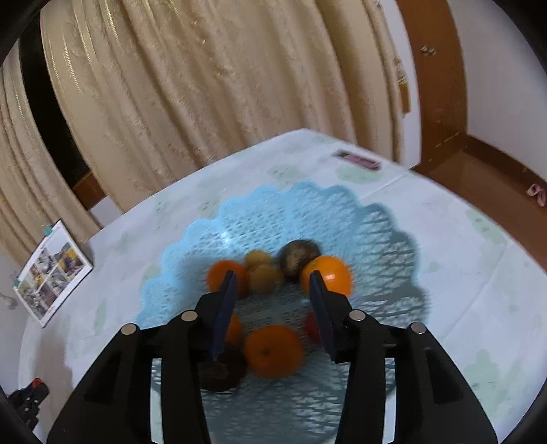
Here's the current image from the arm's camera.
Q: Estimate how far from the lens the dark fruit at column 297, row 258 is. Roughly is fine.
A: 17 centimetres
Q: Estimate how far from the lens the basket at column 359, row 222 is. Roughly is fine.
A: 16 centimetres
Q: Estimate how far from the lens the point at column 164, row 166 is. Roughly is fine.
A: 55 centimetres
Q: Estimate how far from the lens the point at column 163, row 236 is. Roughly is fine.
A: 32 centimetres
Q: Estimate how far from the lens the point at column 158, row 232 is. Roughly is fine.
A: 34 centimetres
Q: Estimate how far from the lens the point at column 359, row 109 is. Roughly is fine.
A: 68 centimetres
